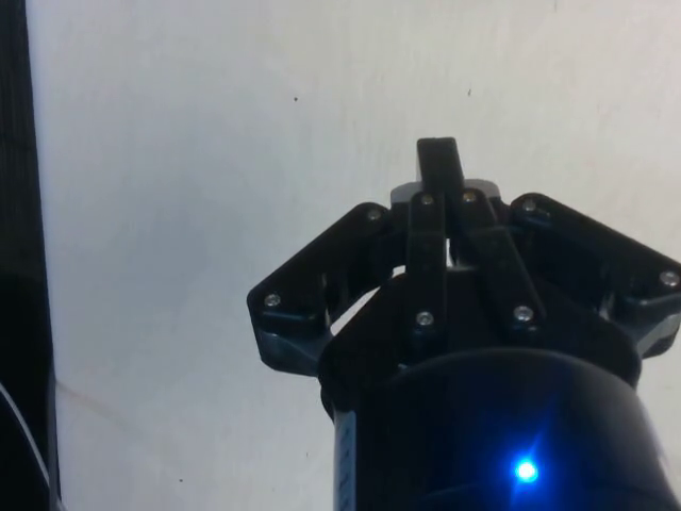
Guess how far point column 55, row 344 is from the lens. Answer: 55.7 centimeters
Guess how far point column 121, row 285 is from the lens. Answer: 52.3 centimeters
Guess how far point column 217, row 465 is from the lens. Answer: 62.5 centimeters
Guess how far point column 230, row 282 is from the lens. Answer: 51.7 centimeters
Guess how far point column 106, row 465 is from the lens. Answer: 63.1 centimeters
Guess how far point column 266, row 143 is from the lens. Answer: 45.6 centimeters
